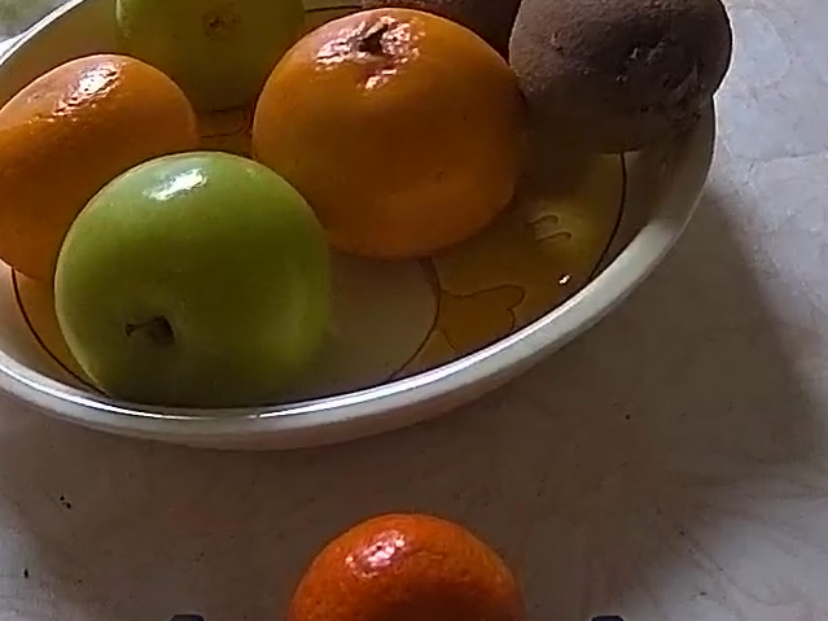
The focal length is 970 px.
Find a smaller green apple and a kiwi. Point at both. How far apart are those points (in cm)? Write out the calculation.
Smaller green apple: at (192, 291), depth ≈ 17.3 cm
Kiwi: at (623, 39), depth ≈ 18.2 cm
Gap across the image ≈ 9.9 cm
Depth gap = 18.2 − 17.3 = 0.9 cm
Total distance = √(gap across the image² + depth gap²) = √(9.9² + 0.9²) = 9.9 cm
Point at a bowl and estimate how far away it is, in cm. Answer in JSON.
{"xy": [423, 337], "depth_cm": 21.3}
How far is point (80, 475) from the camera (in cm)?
20.9
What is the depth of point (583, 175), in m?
0.24
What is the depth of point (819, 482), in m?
0.19
